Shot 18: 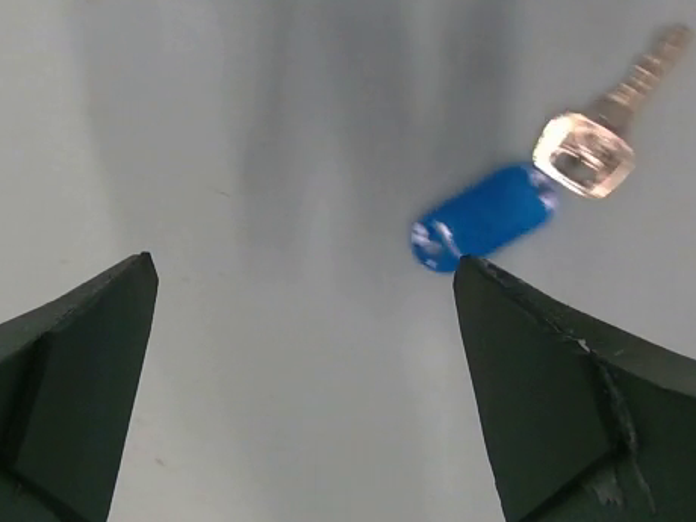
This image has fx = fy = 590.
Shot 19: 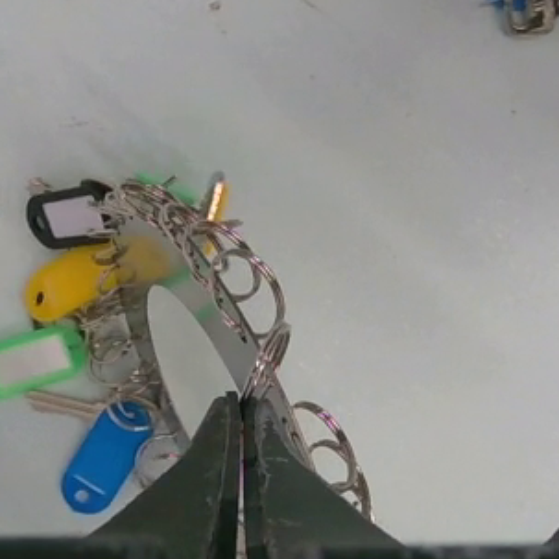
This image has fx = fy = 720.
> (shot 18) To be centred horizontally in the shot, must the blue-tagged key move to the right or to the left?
Left.
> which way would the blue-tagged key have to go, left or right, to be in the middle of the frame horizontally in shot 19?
Right.
